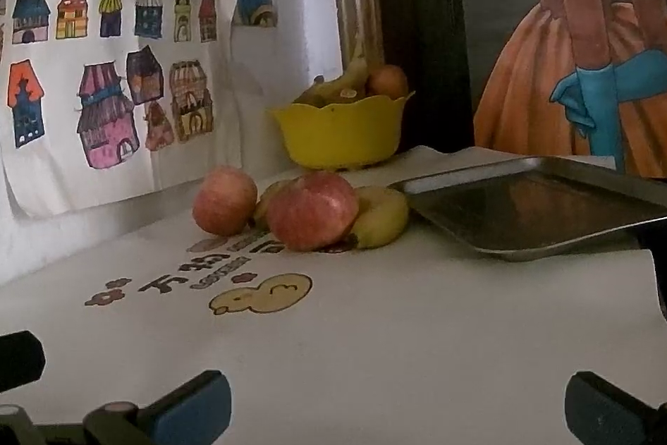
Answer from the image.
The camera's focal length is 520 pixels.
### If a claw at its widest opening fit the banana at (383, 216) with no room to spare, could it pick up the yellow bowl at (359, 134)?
no

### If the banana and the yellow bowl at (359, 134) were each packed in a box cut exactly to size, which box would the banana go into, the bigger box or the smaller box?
the smaller box

